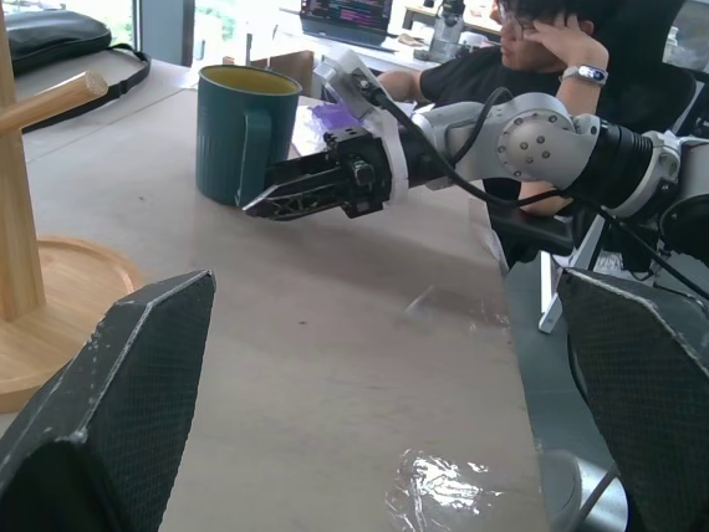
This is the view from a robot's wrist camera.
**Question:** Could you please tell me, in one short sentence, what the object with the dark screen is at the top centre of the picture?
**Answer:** It is an open laptop.

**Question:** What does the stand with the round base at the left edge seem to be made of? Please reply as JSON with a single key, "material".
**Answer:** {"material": "wood"}

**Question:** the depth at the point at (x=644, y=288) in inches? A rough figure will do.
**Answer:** 3

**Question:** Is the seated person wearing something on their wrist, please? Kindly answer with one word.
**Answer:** Yes

